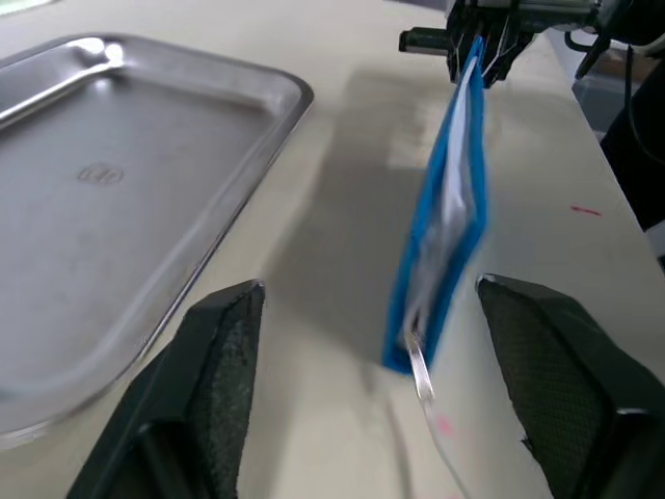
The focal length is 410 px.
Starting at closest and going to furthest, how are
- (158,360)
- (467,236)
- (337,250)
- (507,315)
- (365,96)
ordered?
1. (158,360)
2. (507,315)
3. (467,236)
4. (337,250)
5. (365,96)

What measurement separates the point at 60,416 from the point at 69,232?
10.6 cm

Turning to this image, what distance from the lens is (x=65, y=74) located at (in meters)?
0.331

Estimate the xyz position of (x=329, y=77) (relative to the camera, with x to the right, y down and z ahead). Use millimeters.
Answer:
(-4, -165, 388)

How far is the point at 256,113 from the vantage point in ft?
1.051

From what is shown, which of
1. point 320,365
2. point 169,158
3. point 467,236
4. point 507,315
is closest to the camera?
point 507,315

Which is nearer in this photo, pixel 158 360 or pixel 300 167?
pixel 158 360

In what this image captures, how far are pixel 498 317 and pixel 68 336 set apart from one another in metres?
0.165

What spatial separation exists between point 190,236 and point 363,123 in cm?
17.7

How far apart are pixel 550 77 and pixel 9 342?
0.543 meters

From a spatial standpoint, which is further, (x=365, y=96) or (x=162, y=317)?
(x=365, y=96)

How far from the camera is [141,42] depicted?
345 millimetres

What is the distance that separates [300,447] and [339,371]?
0.034 m

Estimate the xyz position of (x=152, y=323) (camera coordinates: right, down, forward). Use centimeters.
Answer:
(-7.8, 3.1, 17.3)

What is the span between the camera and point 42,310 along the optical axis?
17.4cm

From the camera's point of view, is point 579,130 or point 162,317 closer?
point 162,317

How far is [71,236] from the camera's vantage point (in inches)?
8.16

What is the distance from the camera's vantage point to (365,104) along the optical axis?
0.354 metres

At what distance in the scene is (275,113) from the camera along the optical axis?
32.2 centimetres

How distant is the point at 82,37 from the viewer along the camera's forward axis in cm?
34.4

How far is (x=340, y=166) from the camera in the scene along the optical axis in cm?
27.9

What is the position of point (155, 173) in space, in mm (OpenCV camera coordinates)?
(-111, -48, 252)

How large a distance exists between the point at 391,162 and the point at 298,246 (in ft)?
0.363
